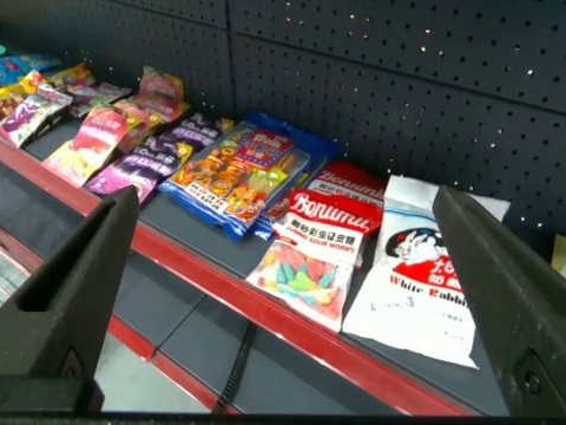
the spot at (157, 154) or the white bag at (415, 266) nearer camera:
white bag at (415, 266)
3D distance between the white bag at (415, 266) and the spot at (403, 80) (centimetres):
25
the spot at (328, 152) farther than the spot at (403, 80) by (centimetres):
11
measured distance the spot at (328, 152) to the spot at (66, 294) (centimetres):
60
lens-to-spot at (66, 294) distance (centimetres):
8
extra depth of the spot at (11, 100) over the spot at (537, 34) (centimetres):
33
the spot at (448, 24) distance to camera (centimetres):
47
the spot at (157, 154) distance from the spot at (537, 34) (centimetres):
54
